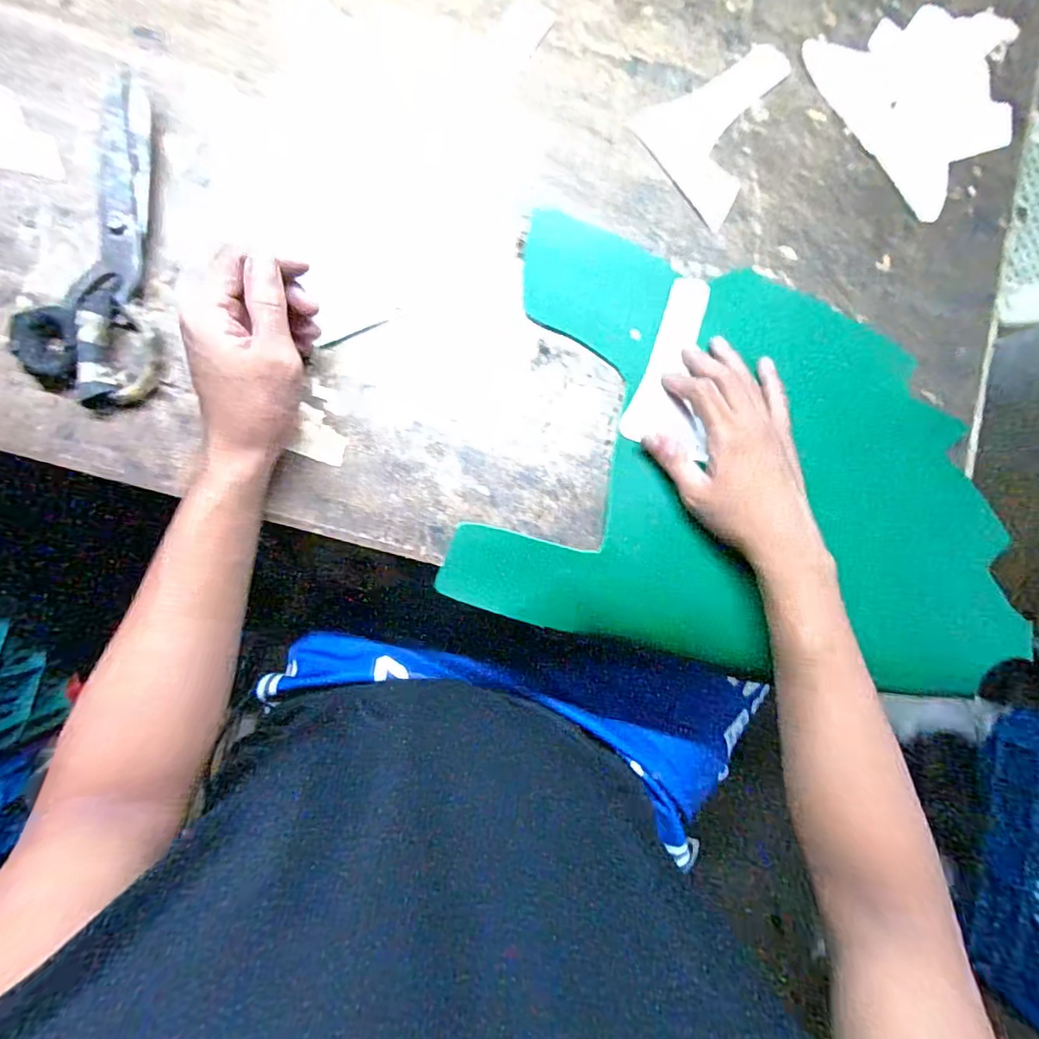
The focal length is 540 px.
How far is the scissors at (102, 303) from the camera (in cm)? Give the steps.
Edge pixels: (116, 74), (129, 408)
Real span across the line of sight ≈ 23.5 cm
Span in the image = sqrt((129 - 116)^2 + (408 - 74)^2) = 334 px
Depth = focal length * real span / span in the image = 540 * 23.5 / 334 = 38.0 cm
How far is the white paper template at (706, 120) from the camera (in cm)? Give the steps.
Edge pixels: (658, 166), (790, 62)
Real span across the line of sight ≈ 13.7 cm
Span in the image = sqrt((790 - 658)^2 + (166 - 62)^2) = 168 px
Depth = focal length * real span / span in the image = 540 * 13.7 / 168 = 44.0 cm
